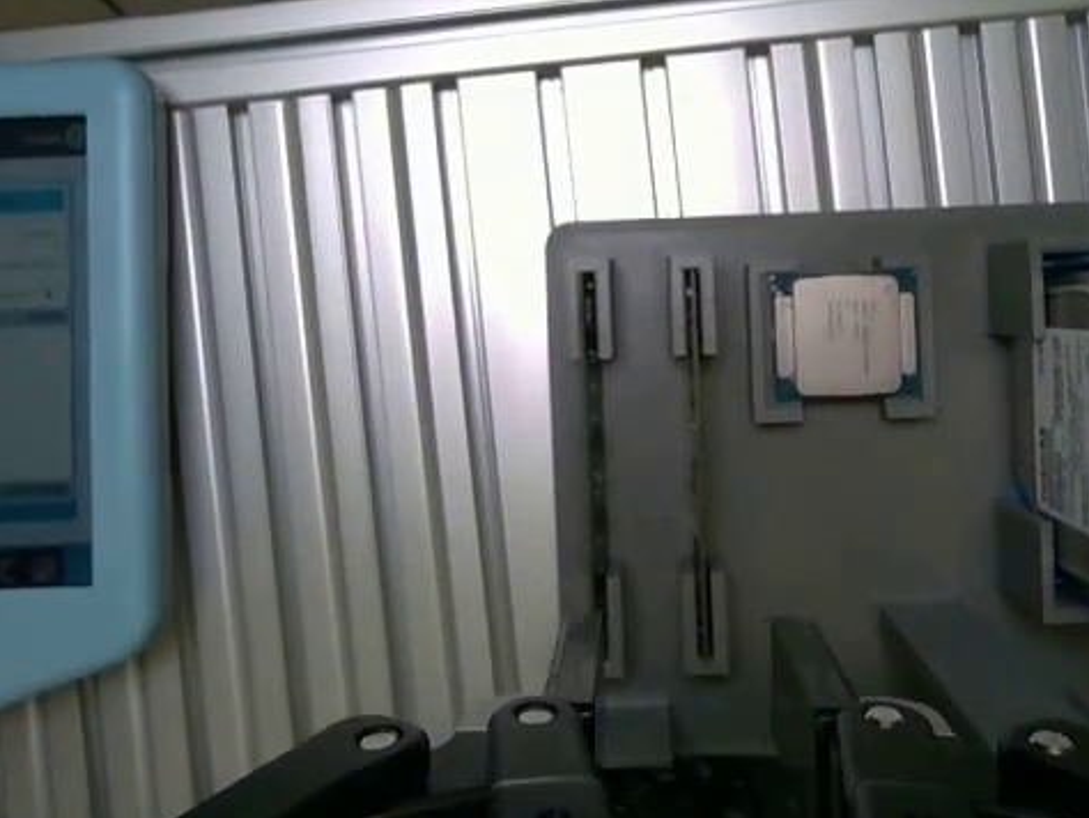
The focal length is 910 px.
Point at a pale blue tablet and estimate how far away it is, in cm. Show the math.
Position in the image: (26, 189)
Opposite edges: (26, 65), (26, 695)
Apparent size = 695 − 65 = 630 px
Real size ≈ 21.8 cm
Distance from the camera = focal length × real size ÷ apparent size = 910 × 21.8 ÷ 630 = 31.5 cm
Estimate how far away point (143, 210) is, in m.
0.315
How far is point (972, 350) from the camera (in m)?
0.330
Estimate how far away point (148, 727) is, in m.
0.344
